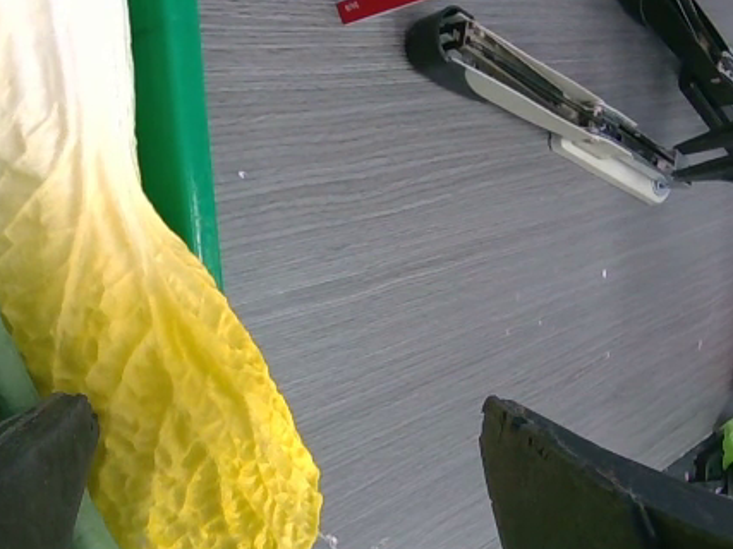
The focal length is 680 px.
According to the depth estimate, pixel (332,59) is 12 inches from the camera.
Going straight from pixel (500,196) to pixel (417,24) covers 4 inches.
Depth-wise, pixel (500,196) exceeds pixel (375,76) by 3 inches.
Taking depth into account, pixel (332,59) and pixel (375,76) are 1 inch apart.
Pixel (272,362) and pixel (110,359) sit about 6 inches from each other.
